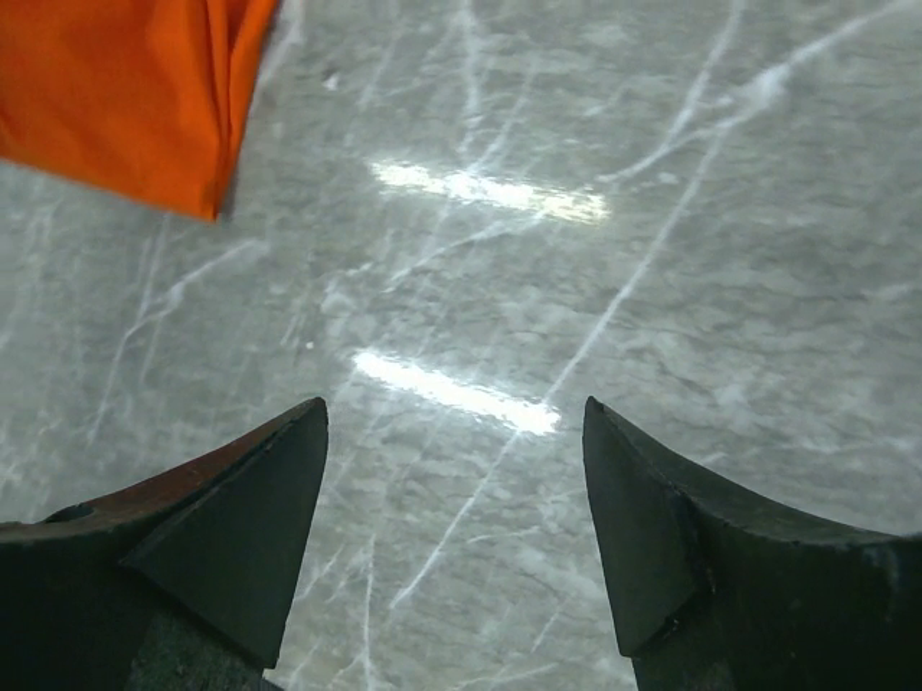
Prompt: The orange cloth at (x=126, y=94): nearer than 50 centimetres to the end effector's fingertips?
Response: yep

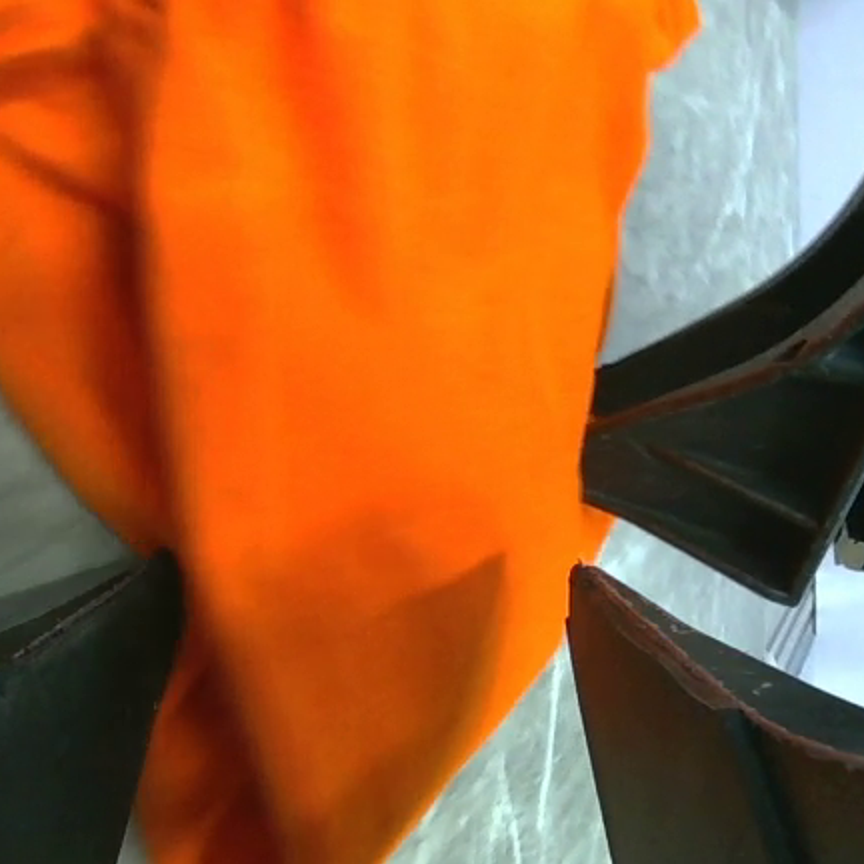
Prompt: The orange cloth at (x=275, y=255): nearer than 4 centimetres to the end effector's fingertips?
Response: nope

